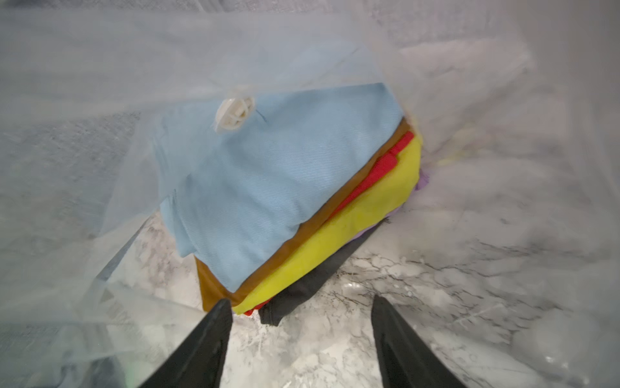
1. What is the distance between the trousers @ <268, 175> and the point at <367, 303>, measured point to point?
18.3 cm.
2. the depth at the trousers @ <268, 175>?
18.6 cm.
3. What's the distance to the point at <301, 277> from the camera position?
23.9 cm.
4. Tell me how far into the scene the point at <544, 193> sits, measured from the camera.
22.3 cm.
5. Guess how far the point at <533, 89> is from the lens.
28.4 cm.
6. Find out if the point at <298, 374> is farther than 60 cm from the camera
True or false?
False.
